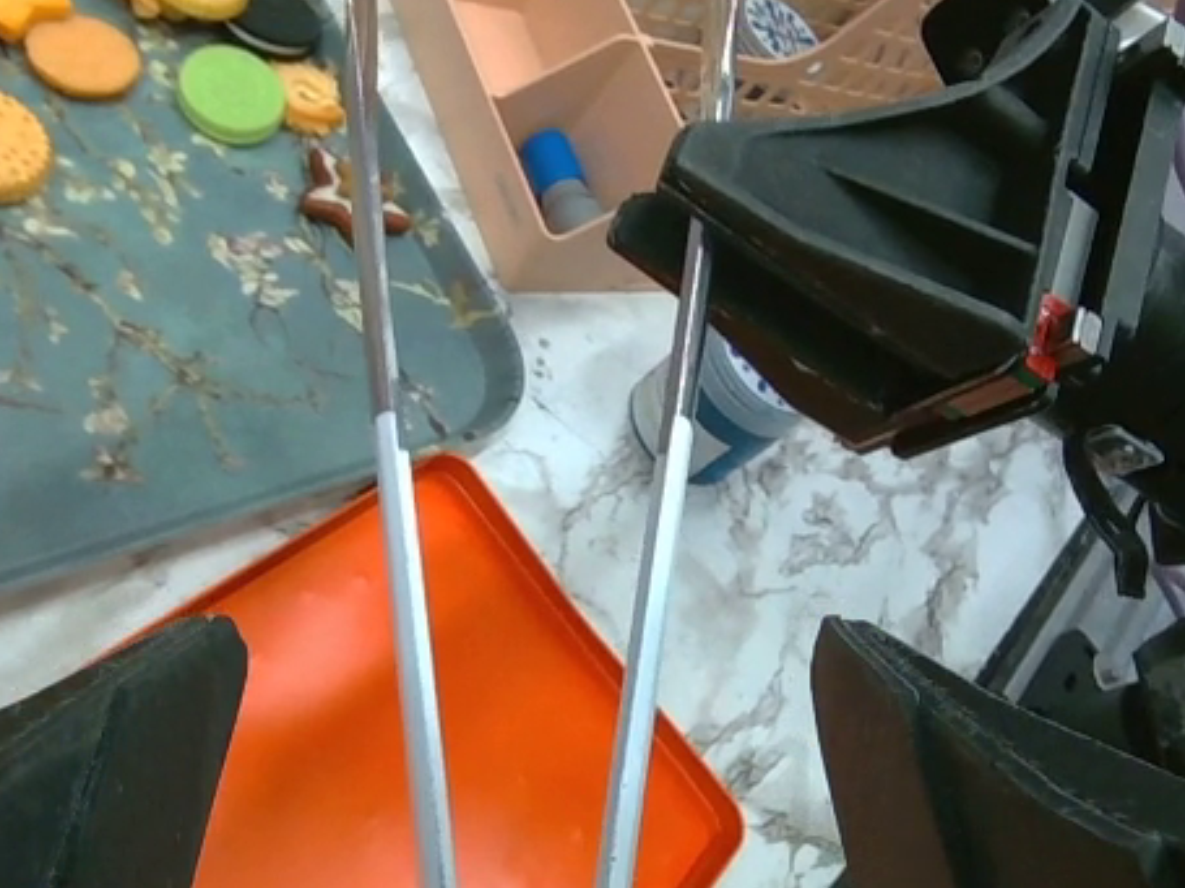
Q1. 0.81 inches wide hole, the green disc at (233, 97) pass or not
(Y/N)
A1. N.

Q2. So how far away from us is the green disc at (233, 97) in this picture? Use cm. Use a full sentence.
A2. The depth of the green disc at (233, 97) is 43 centimeters.

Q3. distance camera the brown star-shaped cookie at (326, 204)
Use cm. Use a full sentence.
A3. The camera is separated from the brown star-shaped cookie at (326, 204) by 43 centimeters.

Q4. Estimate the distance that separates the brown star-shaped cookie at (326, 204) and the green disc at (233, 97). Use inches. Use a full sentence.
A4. Measured point to point, the brown star-shaped cookie at (326, 204) and the green disc at (233, 97) are 2 inches apart.

